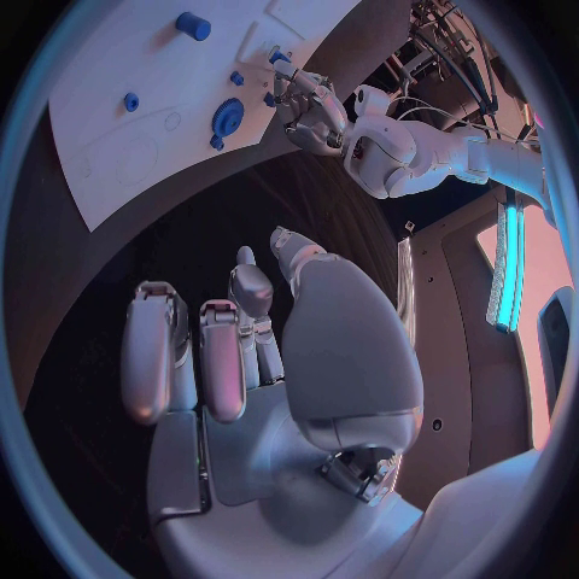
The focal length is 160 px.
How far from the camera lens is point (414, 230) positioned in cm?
236.2

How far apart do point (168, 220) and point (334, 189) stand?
1.375m

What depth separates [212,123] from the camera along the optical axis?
0.194 meters

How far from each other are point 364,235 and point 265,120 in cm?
154.0

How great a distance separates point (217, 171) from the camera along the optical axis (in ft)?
1.092

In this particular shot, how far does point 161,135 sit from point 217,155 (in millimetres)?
150

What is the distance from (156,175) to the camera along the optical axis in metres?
0.179

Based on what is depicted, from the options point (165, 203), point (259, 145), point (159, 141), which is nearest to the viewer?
point (159, 141)

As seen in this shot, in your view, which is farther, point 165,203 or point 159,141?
point 165,203

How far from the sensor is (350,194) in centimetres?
154.6

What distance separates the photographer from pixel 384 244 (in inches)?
79.24

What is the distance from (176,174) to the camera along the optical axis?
23.3cm

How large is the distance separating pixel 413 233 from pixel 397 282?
41.47 inches

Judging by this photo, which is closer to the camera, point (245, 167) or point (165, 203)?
point (165, 203)

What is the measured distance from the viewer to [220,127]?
7.97 inches

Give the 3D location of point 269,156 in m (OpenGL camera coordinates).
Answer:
(-0.053, 0.362, -0.479)

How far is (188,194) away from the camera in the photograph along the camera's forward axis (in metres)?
0.303

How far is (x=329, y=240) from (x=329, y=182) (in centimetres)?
53.9

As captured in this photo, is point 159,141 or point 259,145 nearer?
point 159,141

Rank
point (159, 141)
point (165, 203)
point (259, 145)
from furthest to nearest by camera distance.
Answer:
point (259, 145) → point (165, 203) → point (159, 141)

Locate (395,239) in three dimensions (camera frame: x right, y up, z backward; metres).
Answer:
(2.068, 0.752, -2.589)

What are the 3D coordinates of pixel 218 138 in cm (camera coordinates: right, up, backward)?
(-11.7, 21.4, -22.4)

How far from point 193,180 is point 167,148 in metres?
0.128
